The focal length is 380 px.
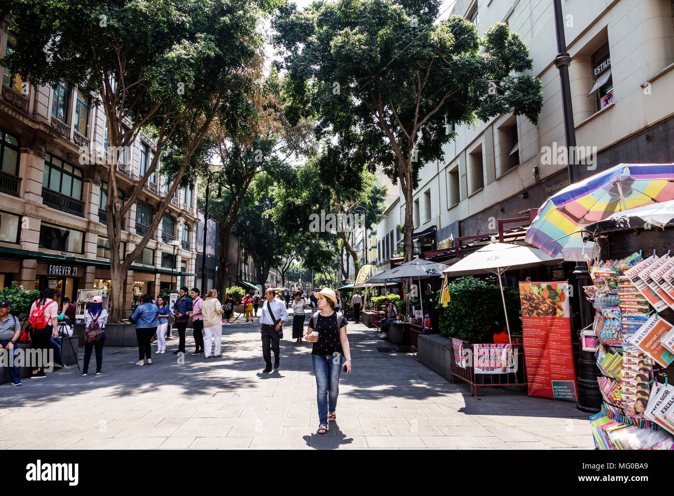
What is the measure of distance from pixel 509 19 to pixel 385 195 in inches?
989

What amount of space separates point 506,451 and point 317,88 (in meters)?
14.1

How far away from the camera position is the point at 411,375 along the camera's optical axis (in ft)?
27.6

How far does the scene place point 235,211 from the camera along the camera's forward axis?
2144 centimetres

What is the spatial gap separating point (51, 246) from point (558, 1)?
20.1 metres

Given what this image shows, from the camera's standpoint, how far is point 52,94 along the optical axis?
1703cm

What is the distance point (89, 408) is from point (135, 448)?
7.43 feet

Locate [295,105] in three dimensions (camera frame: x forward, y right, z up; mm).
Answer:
(16203, -1752, 6049)

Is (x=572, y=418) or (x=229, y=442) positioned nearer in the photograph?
(x=229, y=442)

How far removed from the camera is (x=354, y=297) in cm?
2533

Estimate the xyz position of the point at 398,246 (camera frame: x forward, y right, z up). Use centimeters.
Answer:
(2909, 469, 10)

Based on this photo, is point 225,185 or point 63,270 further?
point 225,185

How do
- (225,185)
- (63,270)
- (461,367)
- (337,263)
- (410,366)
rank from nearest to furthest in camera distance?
(461,367) → (410,366) → (63,270) → (225,185) → (337,263)

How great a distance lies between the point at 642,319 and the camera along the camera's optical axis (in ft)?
9.67

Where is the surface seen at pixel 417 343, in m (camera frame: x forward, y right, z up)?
(11.82, 2.48, -2.97)

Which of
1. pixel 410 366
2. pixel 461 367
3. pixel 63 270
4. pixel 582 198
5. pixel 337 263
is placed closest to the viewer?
pixel 582 198

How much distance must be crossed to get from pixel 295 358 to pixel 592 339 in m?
7.27

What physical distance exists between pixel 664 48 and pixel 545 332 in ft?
23.3

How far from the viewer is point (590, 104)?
11.0 meters

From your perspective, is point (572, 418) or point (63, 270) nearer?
point (572, 418)

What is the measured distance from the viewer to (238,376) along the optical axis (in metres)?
8.09

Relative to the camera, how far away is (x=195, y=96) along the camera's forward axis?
13375mm

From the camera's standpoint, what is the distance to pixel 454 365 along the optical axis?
7613mm
